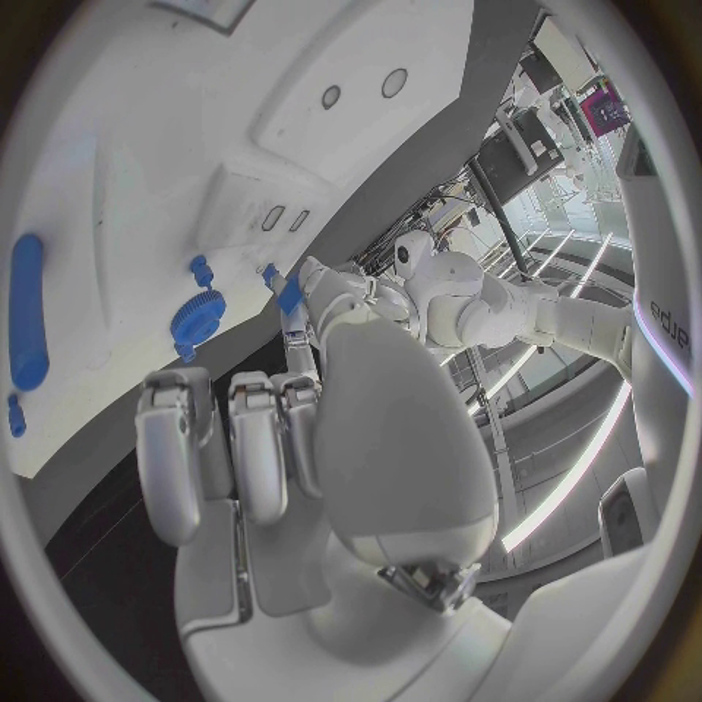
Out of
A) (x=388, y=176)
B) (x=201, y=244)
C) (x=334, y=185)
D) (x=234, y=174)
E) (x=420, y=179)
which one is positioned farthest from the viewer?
(x=420, y=179)

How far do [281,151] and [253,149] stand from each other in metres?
0.016

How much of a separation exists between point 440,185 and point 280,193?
529 millimetres

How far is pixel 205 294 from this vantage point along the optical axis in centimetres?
15.4

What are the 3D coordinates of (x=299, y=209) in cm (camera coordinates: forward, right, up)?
(15.3, -4.0, 9.9)

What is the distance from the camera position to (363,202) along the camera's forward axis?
261 mm

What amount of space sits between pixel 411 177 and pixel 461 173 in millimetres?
308

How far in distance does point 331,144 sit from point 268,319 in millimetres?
372

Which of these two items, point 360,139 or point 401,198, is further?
point 401,198

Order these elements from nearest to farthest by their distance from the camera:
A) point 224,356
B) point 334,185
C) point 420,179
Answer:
point 334,185 < point 420,179 < point 224,356

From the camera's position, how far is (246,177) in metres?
0.087

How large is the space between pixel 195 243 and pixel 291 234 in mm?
97

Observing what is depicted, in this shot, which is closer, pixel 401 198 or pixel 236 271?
pixel 236 271

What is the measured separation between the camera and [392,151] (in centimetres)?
17.0

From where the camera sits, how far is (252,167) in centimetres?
8.8

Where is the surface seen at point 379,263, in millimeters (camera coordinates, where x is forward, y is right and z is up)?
(668, 124, 247)

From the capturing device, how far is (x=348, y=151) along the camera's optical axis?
4.87 inches

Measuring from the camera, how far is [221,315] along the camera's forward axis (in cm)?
18.6

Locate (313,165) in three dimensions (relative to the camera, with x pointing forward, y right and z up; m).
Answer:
(0.116, -0.022, 0.106)

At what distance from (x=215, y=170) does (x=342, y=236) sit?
0.281 metres

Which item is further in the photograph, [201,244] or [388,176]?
[388,176]

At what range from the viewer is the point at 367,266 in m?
0.656

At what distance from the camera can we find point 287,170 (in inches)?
4.36
